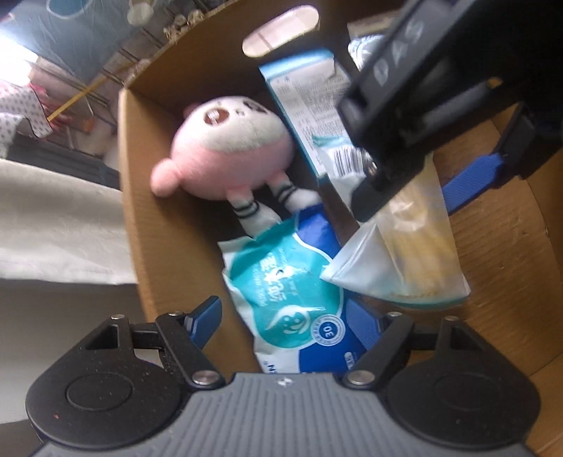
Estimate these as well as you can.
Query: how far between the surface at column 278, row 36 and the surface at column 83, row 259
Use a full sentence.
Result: The Euclidean distance from the surface at column 278, row 36 to the surface at column 83, row 259 measures 51.5 centimetres.
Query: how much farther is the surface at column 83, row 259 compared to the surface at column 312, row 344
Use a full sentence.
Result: The distance from the camera to the surface at column 83, row 259 minus the distance to the surface at column 312, row 344 comes out to 25.7 centimetres.
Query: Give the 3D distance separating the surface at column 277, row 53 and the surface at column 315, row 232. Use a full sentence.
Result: The direct distance between the surface at column 277, row 53 and the surface at column 315, row 232 works out to 18.3 centimetres.
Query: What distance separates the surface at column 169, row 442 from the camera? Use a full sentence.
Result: The camera is separated from the surface at column 169, row 442 by 3.6 centimetres.
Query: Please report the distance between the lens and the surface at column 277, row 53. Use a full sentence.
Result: The z-distance from the camera to the surface at column 277, row 53 is 21.1 centimetres.
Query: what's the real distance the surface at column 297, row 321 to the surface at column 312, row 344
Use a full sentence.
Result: The direct distance between the surface at column 297, row 321 and the surface at column 312, row 344 works out to 1.9 centimetres.
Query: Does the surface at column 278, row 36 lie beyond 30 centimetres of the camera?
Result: No.
